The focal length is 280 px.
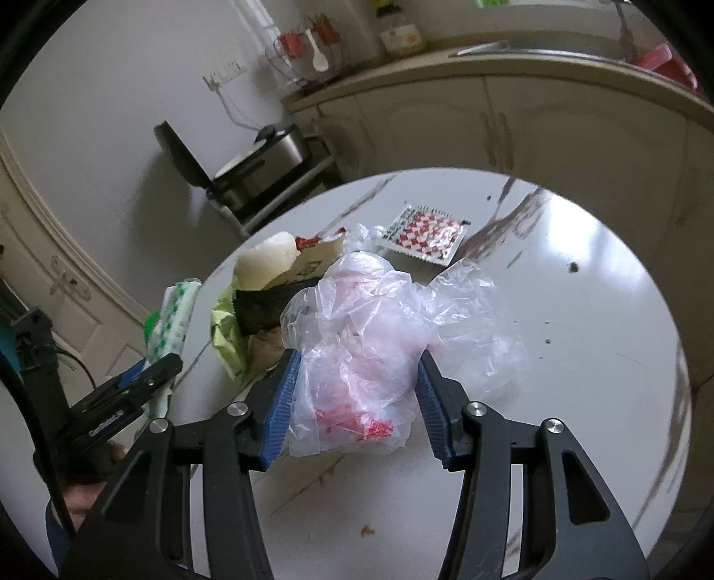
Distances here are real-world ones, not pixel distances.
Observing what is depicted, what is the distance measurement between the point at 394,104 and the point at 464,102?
0.708 feet

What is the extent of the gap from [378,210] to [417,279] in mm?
119

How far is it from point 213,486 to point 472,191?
0.292 metres

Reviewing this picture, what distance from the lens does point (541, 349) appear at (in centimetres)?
13.4

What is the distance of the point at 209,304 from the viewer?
325 millimetres

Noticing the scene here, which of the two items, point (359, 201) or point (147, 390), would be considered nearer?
point (147, 390)

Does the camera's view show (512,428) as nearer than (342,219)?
Yes

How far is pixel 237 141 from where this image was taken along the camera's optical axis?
0.941m

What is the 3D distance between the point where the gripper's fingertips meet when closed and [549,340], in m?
0.117

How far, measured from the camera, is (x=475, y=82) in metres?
0.402

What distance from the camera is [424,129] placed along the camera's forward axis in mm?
611

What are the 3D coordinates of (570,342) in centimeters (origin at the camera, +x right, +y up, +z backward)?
(13.0, -3.2, -12.5)

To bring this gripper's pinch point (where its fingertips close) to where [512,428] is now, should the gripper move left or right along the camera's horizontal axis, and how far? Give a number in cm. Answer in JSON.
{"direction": "right", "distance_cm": 5.1}

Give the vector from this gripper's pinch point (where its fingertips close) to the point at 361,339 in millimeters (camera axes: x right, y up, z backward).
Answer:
(2, 15, 13)

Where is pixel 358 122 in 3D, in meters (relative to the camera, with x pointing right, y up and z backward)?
(0.015, 0.529, -0.765)

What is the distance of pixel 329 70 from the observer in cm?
85.9

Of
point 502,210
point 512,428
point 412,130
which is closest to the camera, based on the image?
point 512,428

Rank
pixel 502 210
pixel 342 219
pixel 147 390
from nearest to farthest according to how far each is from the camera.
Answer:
pixel 147 390, pixel 502 210, pixel 342 219

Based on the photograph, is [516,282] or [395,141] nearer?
[516,282]

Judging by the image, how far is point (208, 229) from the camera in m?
1.023

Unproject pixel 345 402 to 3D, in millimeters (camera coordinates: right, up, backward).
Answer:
(-3, -45, -103)

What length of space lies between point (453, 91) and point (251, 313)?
59.5 cm

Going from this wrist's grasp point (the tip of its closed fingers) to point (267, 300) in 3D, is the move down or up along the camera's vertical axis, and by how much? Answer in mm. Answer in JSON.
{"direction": "up", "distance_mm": 28}

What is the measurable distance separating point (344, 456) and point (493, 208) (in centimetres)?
23.3

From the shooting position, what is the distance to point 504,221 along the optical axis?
0.676 ft

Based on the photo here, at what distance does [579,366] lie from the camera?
4.51 inches

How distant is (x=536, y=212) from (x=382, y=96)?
0.620 meters
